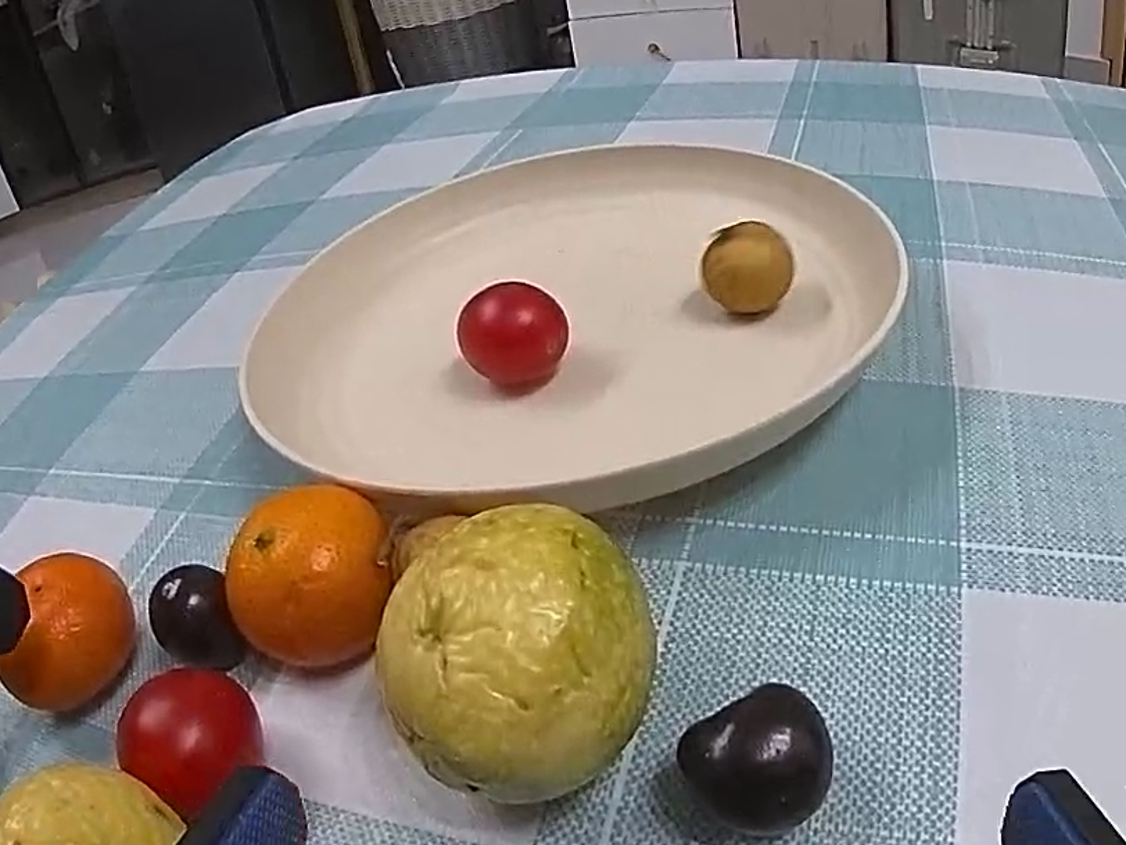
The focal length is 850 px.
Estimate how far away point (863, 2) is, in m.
1.793
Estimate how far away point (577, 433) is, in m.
0.236
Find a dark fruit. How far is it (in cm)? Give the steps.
Pixel: (757, 755)
Endpoints: (696, 804), (826, 727)
Size in pixels = sqrt((826 - 696)**2 + (804 - 727)**2) = 151 px
Real size ~ 2.6 cm
Depth = focal length * real size / size in pixels = 850 * 2.6 / 151 = 14.6 cm
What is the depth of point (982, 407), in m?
0.228
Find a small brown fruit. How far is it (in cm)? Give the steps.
Pixel: (748, 267)
Endpoints: (712, 239), (784, 299)
Size in pixels = sqrt((784 - 712)**2 + (299 - 239)**2) = 94 px
Real size ~ 2.9 cm
Depth = focal length * real size / size in pixels = 850 * 2.9 / 94 = 26.2 cm
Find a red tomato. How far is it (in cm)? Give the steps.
Pixel: (512, 332)
Endpoints: (473, 294), (553, 375)
Size in pixels = sqrt((553 - 473)**2 + (375 - 294)**2) = 114 px
Real size ~ 3.4 cm
Depth = focal length * real size / size in pixels = 850 * 3.4 / 114 = 25.4 cm
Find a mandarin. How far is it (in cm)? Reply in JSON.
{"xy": [68, 630], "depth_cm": 17.2}
